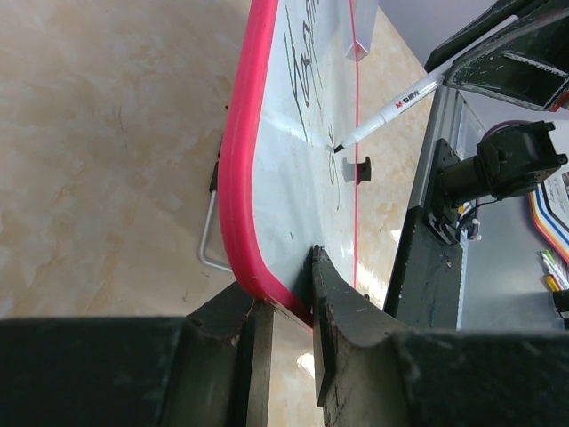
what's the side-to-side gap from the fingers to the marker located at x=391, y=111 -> 6.2 cm to the right.
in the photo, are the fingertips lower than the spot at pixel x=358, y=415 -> No.
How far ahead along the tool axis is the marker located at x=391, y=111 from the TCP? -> Roughly 10.8 cm.
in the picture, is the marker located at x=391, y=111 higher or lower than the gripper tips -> Higher.
